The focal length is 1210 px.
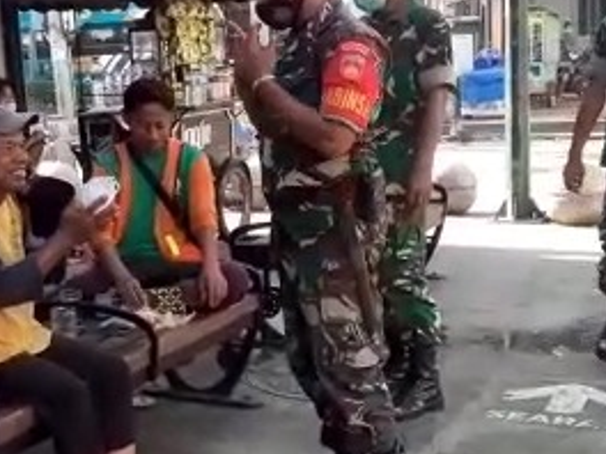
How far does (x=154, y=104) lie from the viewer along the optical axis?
14.2 feet

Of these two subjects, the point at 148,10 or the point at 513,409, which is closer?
the point at 513,409

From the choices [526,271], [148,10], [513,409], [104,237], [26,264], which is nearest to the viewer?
[26,264]

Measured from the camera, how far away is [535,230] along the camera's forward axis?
28.8ft

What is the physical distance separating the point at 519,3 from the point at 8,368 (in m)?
6.82

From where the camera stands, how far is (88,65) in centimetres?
1136

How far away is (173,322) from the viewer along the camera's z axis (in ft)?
13.8

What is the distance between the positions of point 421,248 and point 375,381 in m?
1.33

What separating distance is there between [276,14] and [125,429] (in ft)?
3.97

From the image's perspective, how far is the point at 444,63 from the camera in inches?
175

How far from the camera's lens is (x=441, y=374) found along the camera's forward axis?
5.14m

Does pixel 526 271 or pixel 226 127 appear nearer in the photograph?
pixel 526 271

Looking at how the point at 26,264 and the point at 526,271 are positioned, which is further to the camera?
the point at 526,271

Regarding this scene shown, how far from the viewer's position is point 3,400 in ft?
10.5

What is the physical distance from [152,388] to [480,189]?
7.25 metres

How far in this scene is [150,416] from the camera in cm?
464

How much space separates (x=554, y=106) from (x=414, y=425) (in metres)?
19.0

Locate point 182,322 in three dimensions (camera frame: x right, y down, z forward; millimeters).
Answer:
(-421, 333, 4217)

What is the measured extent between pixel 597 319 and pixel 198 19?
161 inches

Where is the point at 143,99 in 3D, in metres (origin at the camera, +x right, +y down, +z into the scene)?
(-0.57, -0.46, 4.32)

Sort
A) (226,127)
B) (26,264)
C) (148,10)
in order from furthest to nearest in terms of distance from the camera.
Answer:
(226,127) > (148,10) > (26,264)

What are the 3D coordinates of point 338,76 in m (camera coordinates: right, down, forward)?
(0.09, -0.38, 3.09)

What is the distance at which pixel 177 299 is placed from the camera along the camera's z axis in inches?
173
